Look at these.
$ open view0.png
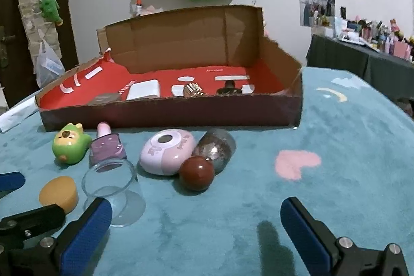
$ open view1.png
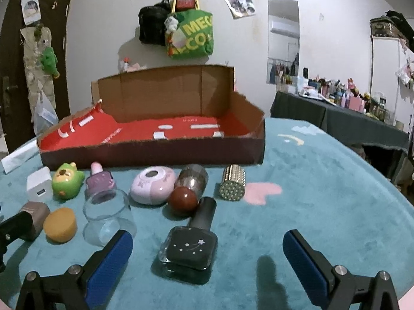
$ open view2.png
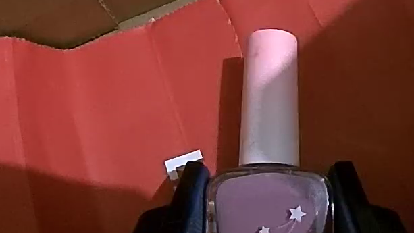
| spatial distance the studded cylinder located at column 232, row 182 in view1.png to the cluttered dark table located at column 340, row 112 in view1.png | 97.9 cm |
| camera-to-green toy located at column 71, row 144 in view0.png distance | 18.2 cm |
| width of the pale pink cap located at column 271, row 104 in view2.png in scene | 1.6 cm |
